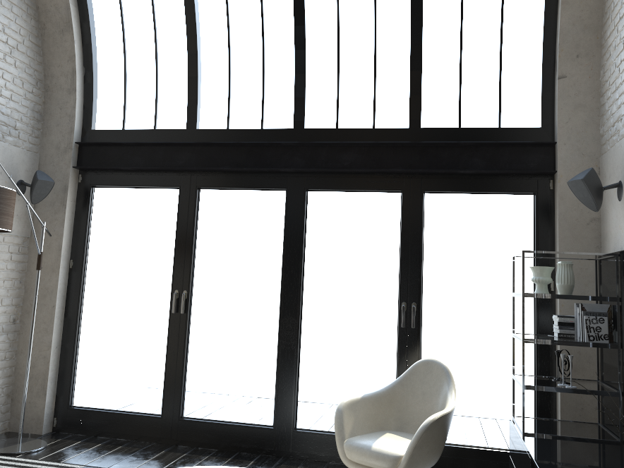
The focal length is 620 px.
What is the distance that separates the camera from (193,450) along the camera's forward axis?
5.37 meters

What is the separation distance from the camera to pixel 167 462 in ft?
16.2

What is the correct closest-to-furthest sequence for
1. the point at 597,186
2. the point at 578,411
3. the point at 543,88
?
the point at 597,186, the point at 578,411, the point at 543,88

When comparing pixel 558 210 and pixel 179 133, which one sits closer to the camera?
pixel 558 210

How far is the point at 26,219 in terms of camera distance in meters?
5.71

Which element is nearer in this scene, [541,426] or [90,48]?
[541,426]

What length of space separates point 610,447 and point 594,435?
0.79 ft

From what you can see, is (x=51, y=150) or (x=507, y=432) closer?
(x=51, y=150)

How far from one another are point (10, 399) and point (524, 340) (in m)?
4.42

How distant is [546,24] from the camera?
16.4 feet

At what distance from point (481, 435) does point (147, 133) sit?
4.46m

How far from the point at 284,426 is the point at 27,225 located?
116 inches

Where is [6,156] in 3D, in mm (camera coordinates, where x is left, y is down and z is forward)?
(2670, -678, 5383)

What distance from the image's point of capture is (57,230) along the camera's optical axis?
5730 mm

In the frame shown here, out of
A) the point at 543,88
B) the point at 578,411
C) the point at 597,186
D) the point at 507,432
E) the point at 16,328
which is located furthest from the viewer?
the point at 507,432

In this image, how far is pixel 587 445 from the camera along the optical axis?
12.5ft

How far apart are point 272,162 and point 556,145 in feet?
7.74

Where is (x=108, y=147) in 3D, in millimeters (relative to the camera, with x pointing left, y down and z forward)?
(1916, -810, 5811)

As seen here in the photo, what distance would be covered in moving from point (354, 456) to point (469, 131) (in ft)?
9.02

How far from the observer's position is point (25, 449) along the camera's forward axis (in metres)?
5.04

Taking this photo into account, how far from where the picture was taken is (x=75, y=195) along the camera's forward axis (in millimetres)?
5875

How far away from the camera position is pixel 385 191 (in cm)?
533

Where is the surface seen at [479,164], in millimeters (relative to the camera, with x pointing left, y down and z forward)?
(-1378, -571, 5128)
